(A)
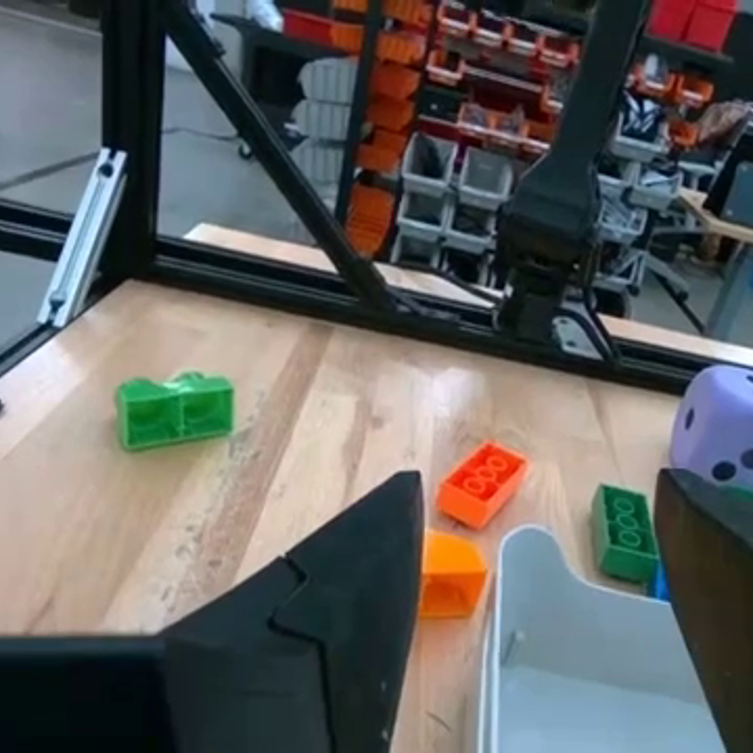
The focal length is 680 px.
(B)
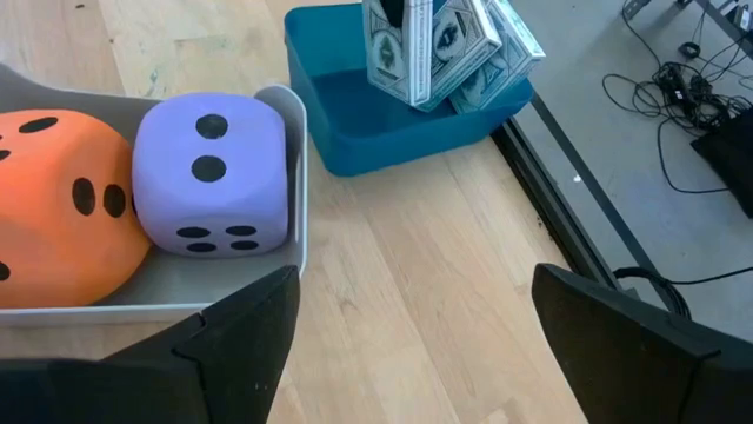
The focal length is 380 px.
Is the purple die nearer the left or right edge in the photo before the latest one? right
